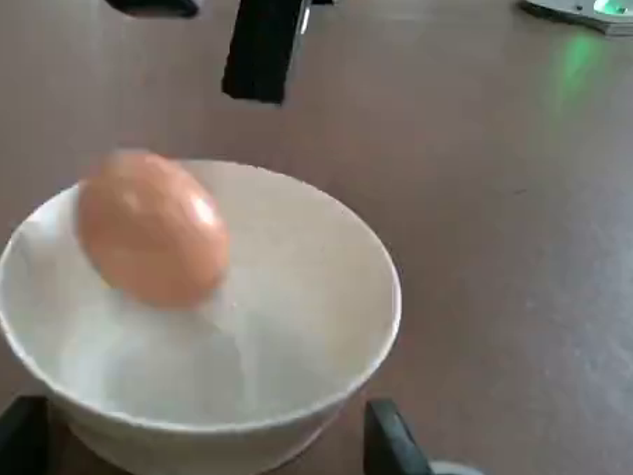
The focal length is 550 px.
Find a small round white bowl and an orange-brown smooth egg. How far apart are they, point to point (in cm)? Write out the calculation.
Small round white bowl: at (237, 412), depth ~ 16.9 cm
Orange-brown smooth egg: at (150, 229), depth ~ 16.9 cm
Difference across the image ~ 6.3 cm
Depth difference = 16.9 - 16.9 = 0.0 cm
Total distance = sqrt(difference across the image**2 + depth difference**2) = sqrt(6.3**2 + 0.0**2) = 6.3 cm
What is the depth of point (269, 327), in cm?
19.2
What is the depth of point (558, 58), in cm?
55.4
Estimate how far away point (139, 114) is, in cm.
34.9
